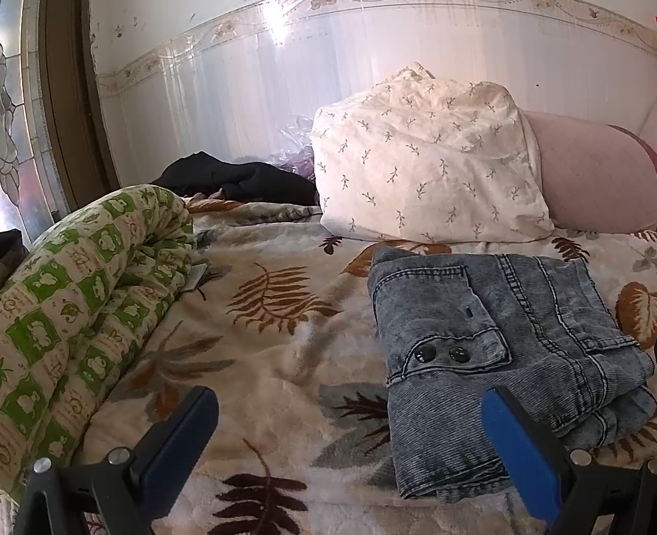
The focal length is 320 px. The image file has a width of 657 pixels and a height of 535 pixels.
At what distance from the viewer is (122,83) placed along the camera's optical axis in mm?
822

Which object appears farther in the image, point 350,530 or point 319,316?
point 319,316

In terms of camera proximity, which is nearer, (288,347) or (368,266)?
(288,347)

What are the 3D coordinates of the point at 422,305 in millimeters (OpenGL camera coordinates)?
(71, -28, -233)

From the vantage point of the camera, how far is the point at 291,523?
0.149 m

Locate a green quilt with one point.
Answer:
[64,313]

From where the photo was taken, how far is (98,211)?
28.9 cm

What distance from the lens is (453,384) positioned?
16.4 cm

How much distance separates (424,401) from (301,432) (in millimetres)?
102

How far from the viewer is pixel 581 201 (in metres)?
0.450

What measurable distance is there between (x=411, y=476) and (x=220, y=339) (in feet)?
0.796

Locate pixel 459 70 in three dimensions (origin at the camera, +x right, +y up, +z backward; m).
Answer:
(0.317, 0.508, -0.643)

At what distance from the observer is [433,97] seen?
1.592 feet

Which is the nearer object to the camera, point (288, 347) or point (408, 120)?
point (288, 347)

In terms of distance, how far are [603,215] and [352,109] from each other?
525 mm

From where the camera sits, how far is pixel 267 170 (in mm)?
573

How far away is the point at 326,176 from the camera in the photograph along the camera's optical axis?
19.76 inches

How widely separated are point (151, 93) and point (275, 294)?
0.937 m
